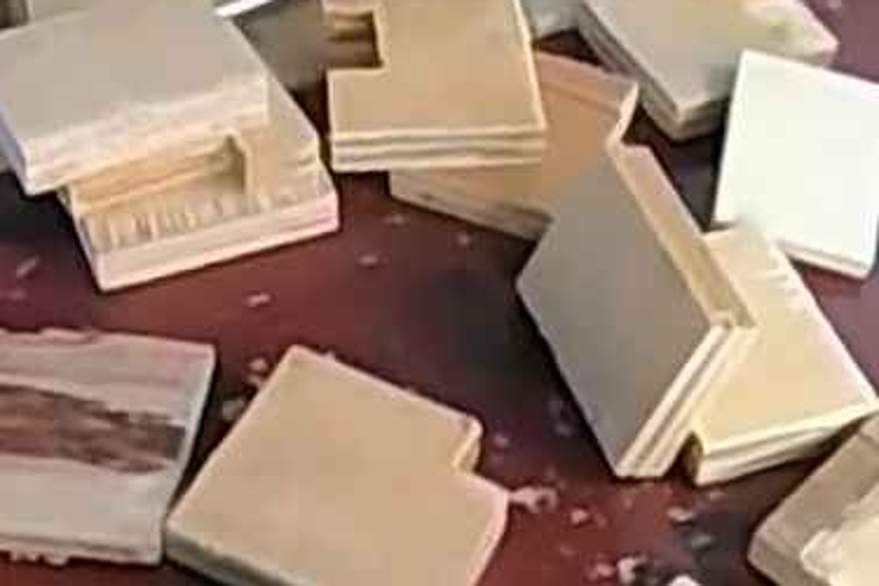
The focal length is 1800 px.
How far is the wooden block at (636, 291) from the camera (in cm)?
61.3
